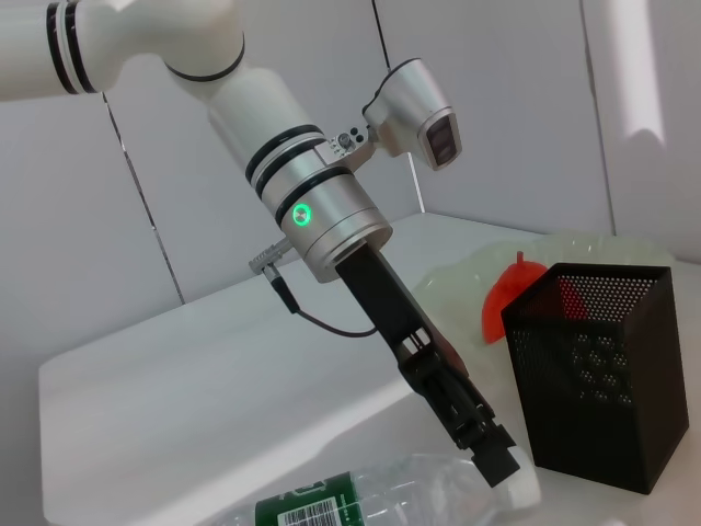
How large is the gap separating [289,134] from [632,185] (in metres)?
0.430

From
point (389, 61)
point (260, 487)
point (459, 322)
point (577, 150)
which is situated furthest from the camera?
point (389, 61)

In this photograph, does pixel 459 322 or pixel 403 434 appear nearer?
pixel 403 434

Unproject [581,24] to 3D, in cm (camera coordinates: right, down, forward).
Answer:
(21.9, -23.6, 65.8)

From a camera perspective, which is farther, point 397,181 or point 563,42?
point 397,181

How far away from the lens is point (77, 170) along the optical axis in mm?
873

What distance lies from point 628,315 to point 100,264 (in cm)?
74.9

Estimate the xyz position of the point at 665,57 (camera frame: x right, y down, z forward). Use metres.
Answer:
(0.270, -0.182, 0.587)

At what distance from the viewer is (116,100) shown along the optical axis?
0.875 metres

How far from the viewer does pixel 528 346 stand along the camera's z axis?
38.6cm

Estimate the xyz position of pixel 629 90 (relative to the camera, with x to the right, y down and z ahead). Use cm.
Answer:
(25.8, -16.5, 63.6)

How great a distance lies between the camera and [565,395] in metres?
0.382

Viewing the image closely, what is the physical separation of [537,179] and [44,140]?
2.028ft

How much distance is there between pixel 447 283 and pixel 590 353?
11.00 inches

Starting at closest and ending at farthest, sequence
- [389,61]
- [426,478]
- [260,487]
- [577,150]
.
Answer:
[426,478] < [260,487] < [577,150] < [389,61]

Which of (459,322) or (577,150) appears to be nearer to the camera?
(459,322)

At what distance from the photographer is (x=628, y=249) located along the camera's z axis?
1.939ft

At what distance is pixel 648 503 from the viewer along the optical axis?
0.368m

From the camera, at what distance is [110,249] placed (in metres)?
0.911

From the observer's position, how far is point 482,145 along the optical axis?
0.878 m

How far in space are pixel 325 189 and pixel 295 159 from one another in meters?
0.025

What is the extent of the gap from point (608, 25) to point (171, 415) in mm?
551

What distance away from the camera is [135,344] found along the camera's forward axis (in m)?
0.846
